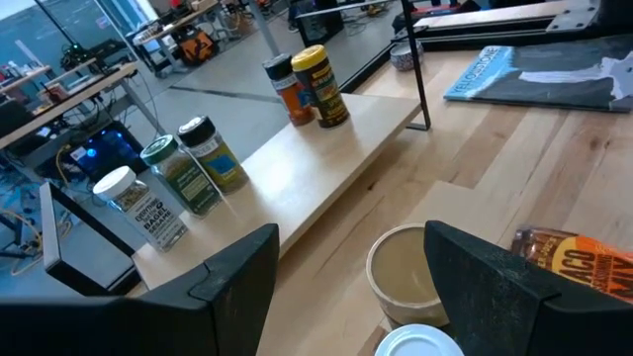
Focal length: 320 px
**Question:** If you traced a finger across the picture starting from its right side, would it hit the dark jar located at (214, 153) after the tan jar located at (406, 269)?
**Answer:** Yes.

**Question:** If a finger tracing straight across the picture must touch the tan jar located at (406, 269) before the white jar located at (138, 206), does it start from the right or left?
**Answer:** Right.

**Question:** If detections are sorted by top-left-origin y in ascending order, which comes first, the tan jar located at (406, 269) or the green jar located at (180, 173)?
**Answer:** The green jar.

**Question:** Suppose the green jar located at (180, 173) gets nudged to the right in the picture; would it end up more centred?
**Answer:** Yes.

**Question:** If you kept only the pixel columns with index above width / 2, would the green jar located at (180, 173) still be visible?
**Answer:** No.

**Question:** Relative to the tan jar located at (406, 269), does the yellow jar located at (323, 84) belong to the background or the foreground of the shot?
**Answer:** The background.

